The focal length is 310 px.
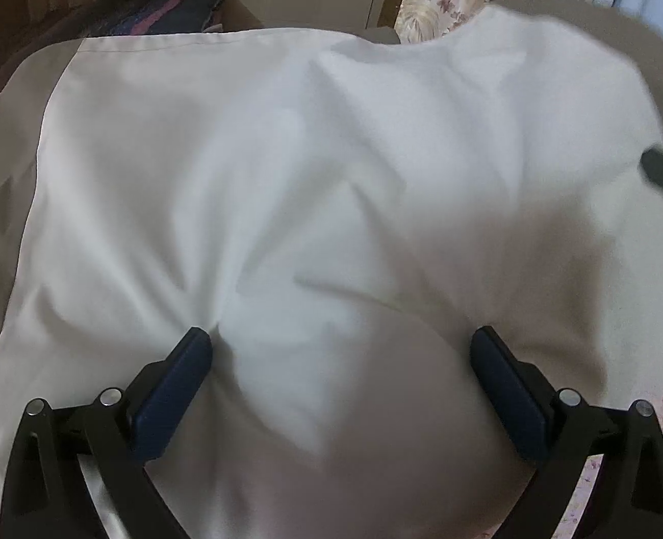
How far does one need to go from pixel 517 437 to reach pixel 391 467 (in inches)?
1.65

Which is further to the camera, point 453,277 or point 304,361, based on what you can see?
point 453,277

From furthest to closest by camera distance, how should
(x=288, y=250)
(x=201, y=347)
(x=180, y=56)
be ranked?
(x=180, y=56)
(x=288, y=250)
(x=201, y=347)

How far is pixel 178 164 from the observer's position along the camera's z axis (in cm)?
13.7

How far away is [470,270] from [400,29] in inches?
21.58

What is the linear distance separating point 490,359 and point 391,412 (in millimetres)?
39

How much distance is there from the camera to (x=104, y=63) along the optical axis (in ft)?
0.467

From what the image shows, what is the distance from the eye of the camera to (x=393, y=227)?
13.4cm

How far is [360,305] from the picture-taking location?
11.5cm

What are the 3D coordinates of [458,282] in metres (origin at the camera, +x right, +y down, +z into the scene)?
(0.055, 0.006, 0.130)

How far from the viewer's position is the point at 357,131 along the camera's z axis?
153 millimetres

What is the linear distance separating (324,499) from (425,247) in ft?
0.352

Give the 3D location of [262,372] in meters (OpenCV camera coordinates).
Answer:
(-0.024, 0.036, 0.103)

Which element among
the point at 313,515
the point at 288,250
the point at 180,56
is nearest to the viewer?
the point at 313,515

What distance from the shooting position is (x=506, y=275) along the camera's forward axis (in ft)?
0.442

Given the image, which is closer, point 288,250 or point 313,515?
point 313,515

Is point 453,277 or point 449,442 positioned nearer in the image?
point 449,442

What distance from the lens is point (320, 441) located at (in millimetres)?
93

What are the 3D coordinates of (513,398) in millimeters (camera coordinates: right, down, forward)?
(55, 40, 79)

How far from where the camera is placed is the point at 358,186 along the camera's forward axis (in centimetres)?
13.8

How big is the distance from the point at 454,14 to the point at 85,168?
542 mm

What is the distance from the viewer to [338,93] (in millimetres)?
165

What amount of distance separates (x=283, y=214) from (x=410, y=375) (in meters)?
0.082
